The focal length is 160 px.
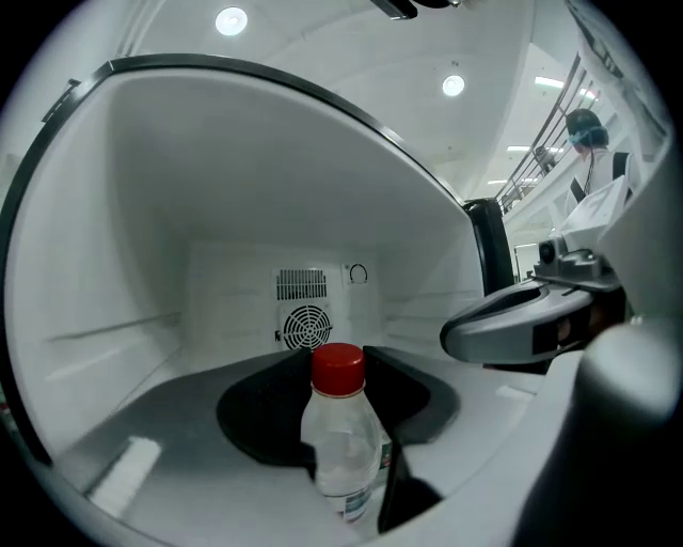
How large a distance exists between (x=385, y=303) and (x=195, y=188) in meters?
0.351

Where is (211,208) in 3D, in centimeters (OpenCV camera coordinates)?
(-11.9, -5.7, 12.6)

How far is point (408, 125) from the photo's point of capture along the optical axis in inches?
148.73

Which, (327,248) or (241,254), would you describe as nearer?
(241,254)

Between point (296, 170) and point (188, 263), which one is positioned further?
point (188, 263)

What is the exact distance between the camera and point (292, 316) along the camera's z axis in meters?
0.238

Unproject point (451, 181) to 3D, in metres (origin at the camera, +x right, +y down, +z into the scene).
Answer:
(5.245, -3.986, 5.849)

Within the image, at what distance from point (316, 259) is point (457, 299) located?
0.245 metres

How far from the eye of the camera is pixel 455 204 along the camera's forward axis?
0.163 meters

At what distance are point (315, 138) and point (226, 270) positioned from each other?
0.203m

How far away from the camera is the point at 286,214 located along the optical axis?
16.0 cm

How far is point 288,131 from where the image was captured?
0.072 meters

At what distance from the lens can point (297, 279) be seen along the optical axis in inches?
10.19

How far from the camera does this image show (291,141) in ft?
0.257

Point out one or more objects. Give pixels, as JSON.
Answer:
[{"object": "red-capped bottle", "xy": [343, 438]}, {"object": "fridge", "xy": [181, 192]}]

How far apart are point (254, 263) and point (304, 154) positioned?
18.1 centimetres

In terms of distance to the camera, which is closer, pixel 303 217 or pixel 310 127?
pixel 310 127

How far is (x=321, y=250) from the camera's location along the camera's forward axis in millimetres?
289
